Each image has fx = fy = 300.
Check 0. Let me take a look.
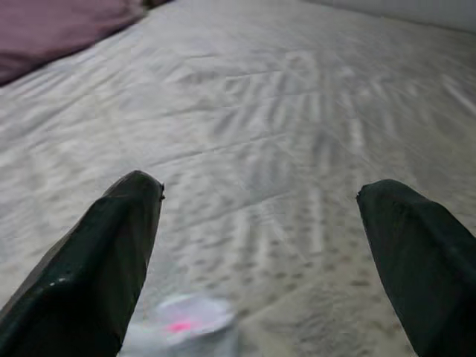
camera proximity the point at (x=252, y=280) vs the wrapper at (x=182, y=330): the wrapper at (x=182, y=330)
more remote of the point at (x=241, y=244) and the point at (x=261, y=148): the point at (x=261, y=148)
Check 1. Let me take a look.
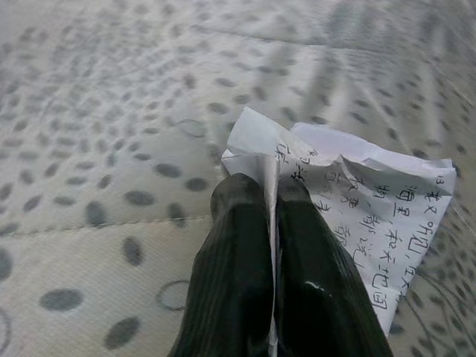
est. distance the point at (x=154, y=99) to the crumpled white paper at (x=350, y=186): 3 in
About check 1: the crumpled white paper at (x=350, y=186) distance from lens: 4 in
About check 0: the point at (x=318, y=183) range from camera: 15 in
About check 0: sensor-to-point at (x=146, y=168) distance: 14 in
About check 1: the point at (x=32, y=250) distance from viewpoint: 3 in
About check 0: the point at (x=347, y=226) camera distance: 13 in
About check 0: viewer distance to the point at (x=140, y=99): 19 in
